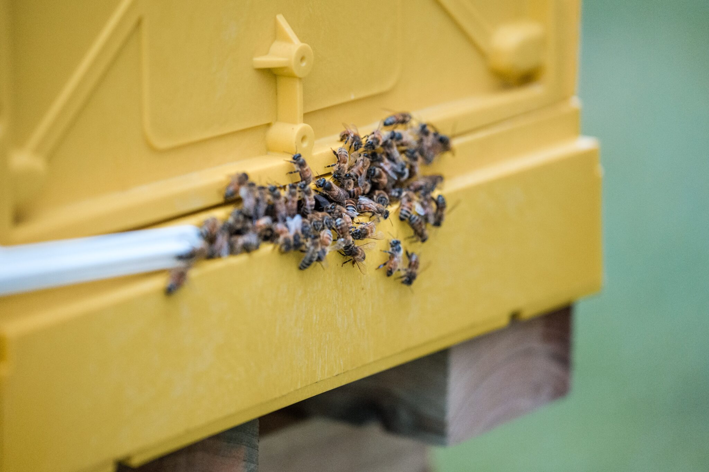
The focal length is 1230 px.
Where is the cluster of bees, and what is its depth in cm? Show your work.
Position in the image: (336, 204)
Endpoints: (170, 274), (449, 148)
Span in the image = sqrt((449 - 170)^2 + (274 - 148)^2) = 306 px
Physical span ≈ 10.8 cm
Distance = focal length * physical span / span in the image = 1230 * 10.8 / 306 = 43.4 cm
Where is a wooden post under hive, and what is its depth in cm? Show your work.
Position in the image: (461, 383)
Endpoints: (291, 407), (568, 354)
Span in the image = sqrt((568 - 291)^2 + (407 - 354)^2) = 282 px
Physical span ≈ 11.9 cm
Distance = focal length * physical span / span in the image = 1230 * 11.9 / 282 = 51.9 cm
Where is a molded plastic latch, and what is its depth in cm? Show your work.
Position in the image: (288, 90)
Endpoints: (282, 15), (292, 152)
Span in the image = sqrt((292 - 282)^2 + (152 - 15)^2) = 137 px
Physical span ≈ 4.7 cm
Distance = focal length * physical span / span in the image = 1230 * 4.7 / 137 = 42.2 cm
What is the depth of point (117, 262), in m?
0.371
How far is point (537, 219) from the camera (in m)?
0.498
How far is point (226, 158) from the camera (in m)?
0.416
